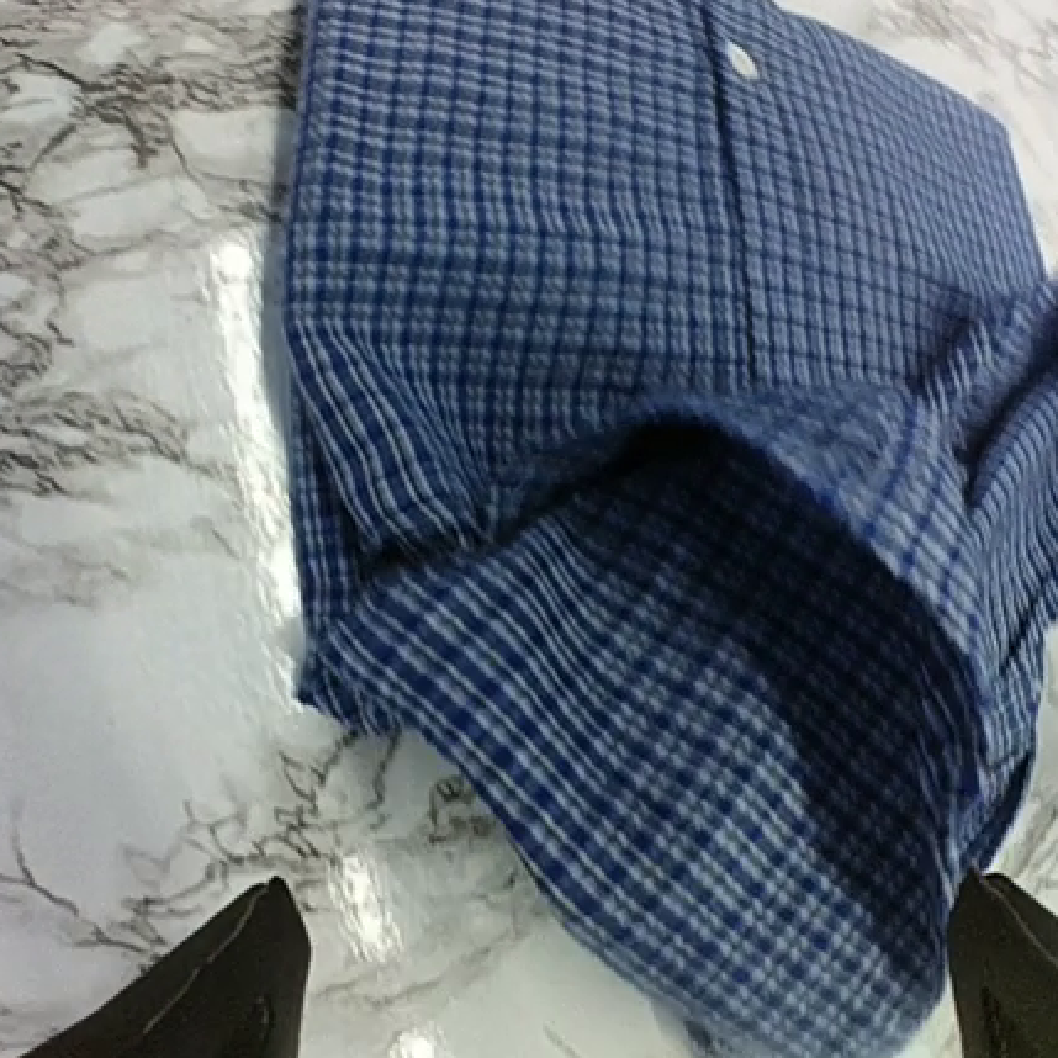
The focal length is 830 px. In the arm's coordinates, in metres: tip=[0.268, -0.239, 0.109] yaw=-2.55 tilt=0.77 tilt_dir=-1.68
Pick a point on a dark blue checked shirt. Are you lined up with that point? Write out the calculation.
Dark blue checked shirt: at (563, 457)
Spot straight below the gripper: (393, 788)
Offset right in the picture ≈ 0.025 m
Offset up in the picture ≈ 0.072 m
Picture right, in the arm's axes = (cos(yaw), sin(yaw)) = (cos(-2.55), sin(-2.55)) = (-0.830, -0.558)
Picture up, in the arm's axes = (-sin(yaw), cos(yaw)) = (0.558, -0.830)
Move = offset right · picture right + offset up · picture up = 0.025 · (-0.830, -0.558) + 0.072 · (0.558, -0.830) = (0.019, -0.074) m
Target = tip + move = (0.268, -0.239) + (0.019, -0.074) = (0.287, -0.313) m
Distance to move = √(0.019² + (-0.074)²) = 0.076 m
Lined up (within 0.02 m)? 0.076 ≥ 0.02, so no
